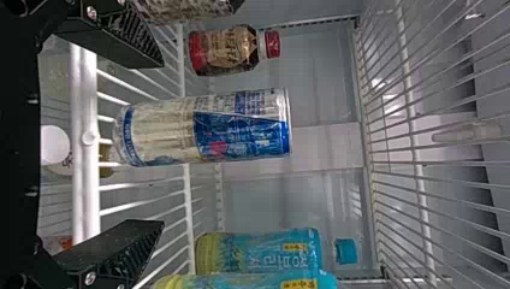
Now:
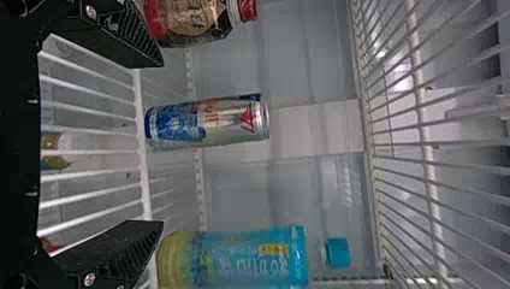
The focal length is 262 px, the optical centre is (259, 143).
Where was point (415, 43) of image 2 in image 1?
[409, 85]
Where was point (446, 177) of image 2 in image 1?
[434, 189]
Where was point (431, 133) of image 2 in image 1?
[421, 154]
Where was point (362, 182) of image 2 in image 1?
[362, 194]
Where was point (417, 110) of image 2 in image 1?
[410, 135]
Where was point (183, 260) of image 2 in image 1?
[218, 256]
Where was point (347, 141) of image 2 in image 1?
[349, 158]
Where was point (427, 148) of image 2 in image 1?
[418, 166]
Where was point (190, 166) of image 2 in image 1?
[210, 177]
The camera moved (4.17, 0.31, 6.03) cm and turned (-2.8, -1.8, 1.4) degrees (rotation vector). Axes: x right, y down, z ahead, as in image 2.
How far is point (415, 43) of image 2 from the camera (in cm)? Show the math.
Match in image 1: (409, 85)
Lens distortion: small
With the camera's turn undone = (409, 85) rotated by (2.8, 1.8, -1.4) degrees = (420, 66)
Parallax in y = 66 - 43 = 23 px
Pixels from centre = 66 - 143 = -77 px
Depth = (focal length * move down - pixels from centre * move ahead) / parallax = (262 * 0.31 - (-77) * 6.03) / 23 = (81.22 - (-464.31)) / 23 = 545.53 / 23 = 23.7 cm
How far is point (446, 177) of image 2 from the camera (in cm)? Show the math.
Match in image 1: (434, 189)
Lens distortion: small
With the camera's turn undone = (434, 189) rotated by (2.8, 1.8, -1.4) degrees = (446, 172)
Parallax in y = 172 - 177 = -5 px, too small to triangulate
Estimated depth: about 40.2 cm
